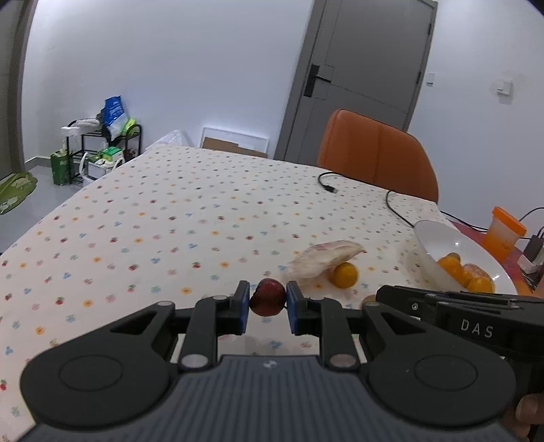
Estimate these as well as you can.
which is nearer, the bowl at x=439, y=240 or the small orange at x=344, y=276 The small orange.
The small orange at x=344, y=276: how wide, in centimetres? 2.6cm.
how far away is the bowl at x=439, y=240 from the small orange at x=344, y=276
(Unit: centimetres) 23.3cm.
